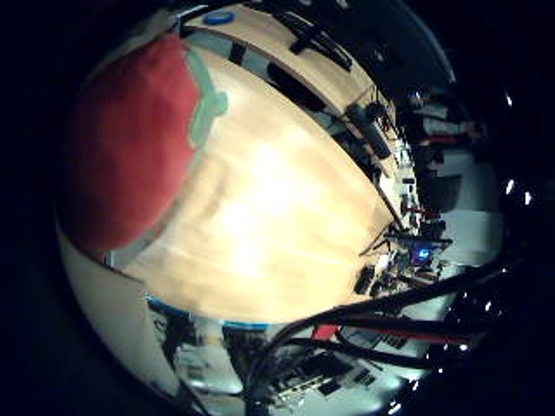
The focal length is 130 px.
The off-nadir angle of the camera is 24 degrees.
